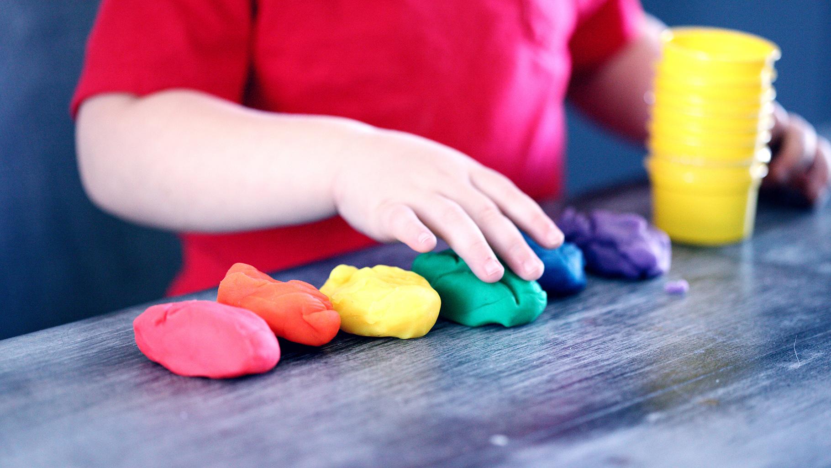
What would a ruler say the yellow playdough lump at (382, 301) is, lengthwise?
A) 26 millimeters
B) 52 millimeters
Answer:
B
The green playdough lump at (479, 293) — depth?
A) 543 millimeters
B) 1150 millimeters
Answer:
A
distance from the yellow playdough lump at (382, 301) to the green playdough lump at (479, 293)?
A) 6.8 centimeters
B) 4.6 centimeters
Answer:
B
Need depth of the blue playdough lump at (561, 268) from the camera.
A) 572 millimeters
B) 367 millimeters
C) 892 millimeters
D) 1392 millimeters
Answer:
A
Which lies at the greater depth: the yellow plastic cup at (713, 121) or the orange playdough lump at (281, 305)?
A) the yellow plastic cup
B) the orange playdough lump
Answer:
A
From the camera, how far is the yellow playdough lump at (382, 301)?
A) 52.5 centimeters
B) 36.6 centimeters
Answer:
A
